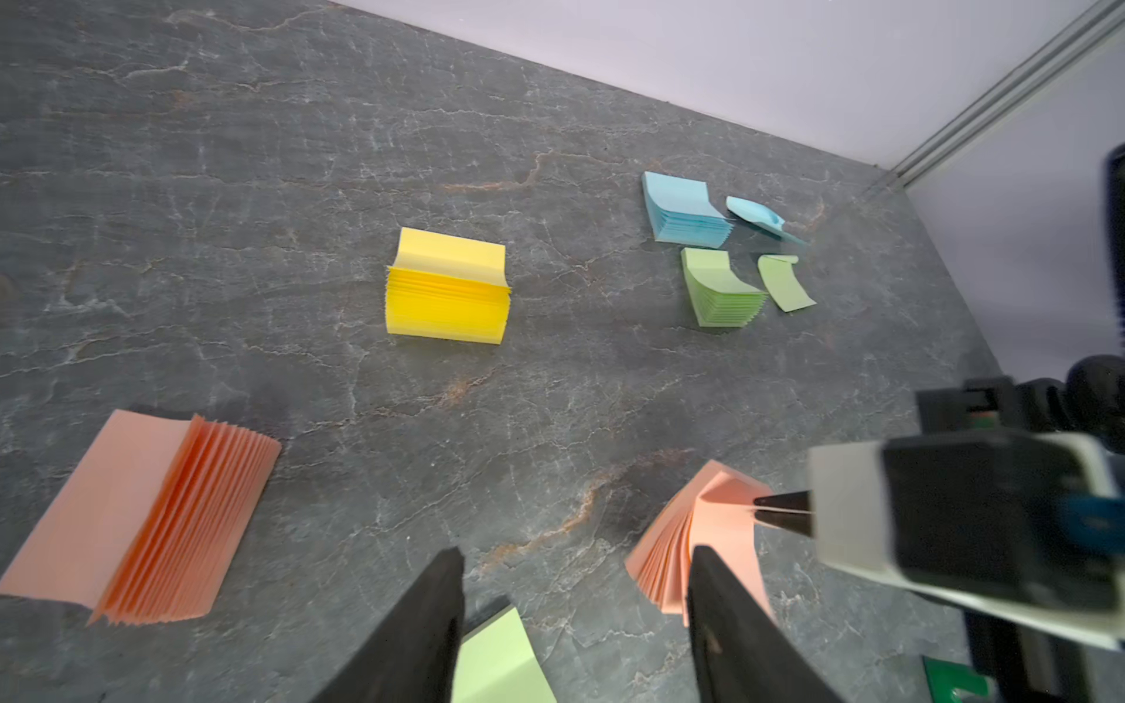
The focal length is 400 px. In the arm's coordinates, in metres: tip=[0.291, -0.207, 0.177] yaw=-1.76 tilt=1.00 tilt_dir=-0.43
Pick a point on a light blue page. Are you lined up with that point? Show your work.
Light blue page: pixel (757, 215)
Going straight down, the gripper lands at: (471, 570)
Error right in the image: about 0.278 m
Error up in the image: about 0.328 m
Image right, in the arm's axes = (cos(yaw), sin(yaw)) = (cos(-1.76), sin(-1.76)) = (-0.188, -0.982)
Image up, in the arm's axes = (-sin(yaw), cos(yaw)) = (0.982, -0.188)
Move = error right * image right + error up * image up = 0.278 * (-0.188, -0.982) + 0.328 * (0.982, -0.188) = (0.270, -0.335) m
Target = tip + move = (0.291, -0.207) + (0.270, -0.335) = (0.561, -0.542) m
Distance to move = sqrt(0.270^2 + (-0.335)^2) = 0.430 m
Lined up (within 0.02 m)? 0.430 >= 0.02, so no
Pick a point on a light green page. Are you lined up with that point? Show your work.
Light green page: pixel (786, 283)
Going straight down, the gripper lands at: (471, 570)
Error right in the image: about 0.304 m
Error up in the image: about 0.255 m
Image right, in the arm's axes = (cos(yaw), sin(yaw)) = (cos(-1.76), sin(-1.76)) = (-0.188, -0.982)
Image up, in the arm's axes = (-sin(yaw), cos(yaw)) = (0.982, -0.188)
Move = error right * image right + error up * image up = 0.304 * (-0.188, -0.982) + 0.255 * (0.982, -0.188) = (0.193, -0.346) m
Target = tip + move = (0.291, -0.207) + (0.193, -0.346) = (0.484, -0.553) m
Distance to move = sqrt(0.193^2 + (-0.346)^2) = 0.396 m
Lined up (within 0.02 m)? 0.396 >= 0.02, so no
